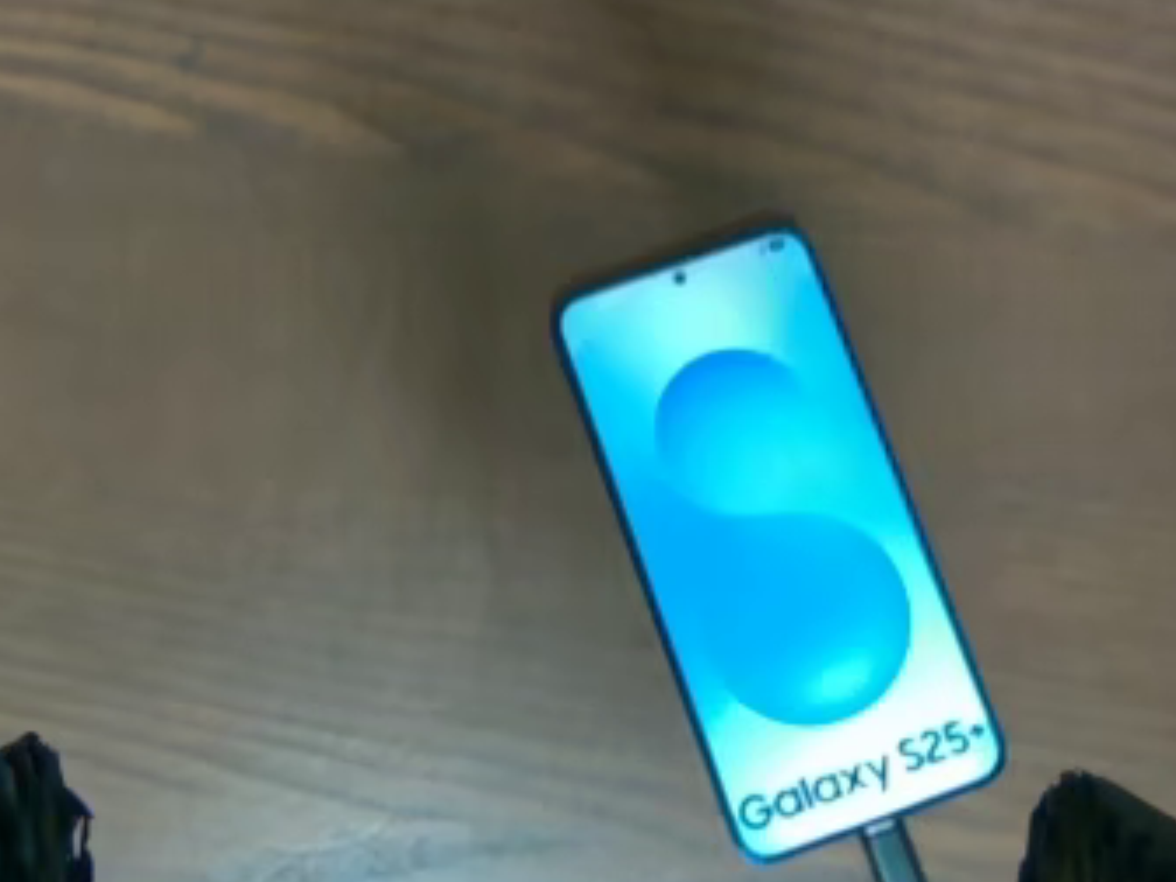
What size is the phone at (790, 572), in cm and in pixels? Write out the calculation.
True size ≈ 15.6 cm
Endpoints: (676, 257), (879, 816)
Size in the image = √((879 - 676)² + (816 - 257)²) = 595 px
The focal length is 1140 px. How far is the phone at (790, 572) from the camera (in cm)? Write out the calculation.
Distance = focal length × true size / size in the image = 1140 × 15.6 / 595 = 29.9 cm
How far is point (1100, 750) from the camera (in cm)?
30.2
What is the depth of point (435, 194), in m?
0.322
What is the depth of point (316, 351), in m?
0.315
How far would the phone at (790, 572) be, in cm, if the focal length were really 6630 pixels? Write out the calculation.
Distance = focal length × true size / size in the image = 6630 × 15.6 / 595 = 173.8 cm
